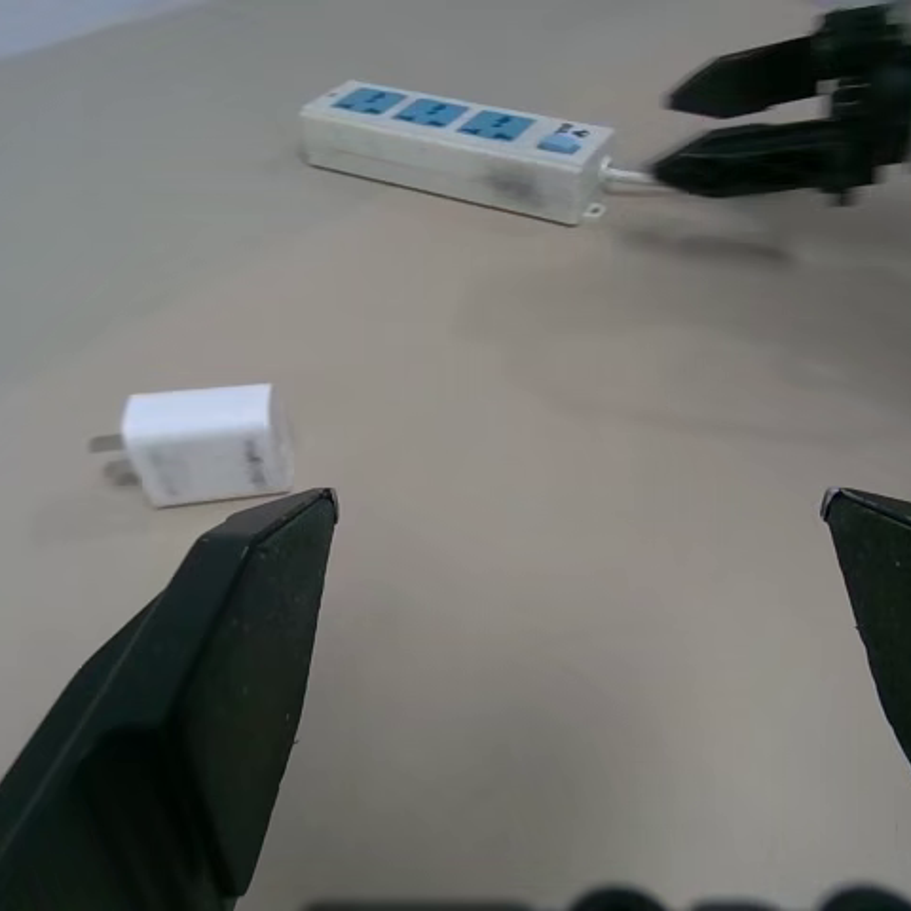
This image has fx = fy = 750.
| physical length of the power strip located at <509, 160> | 0.167 meters |
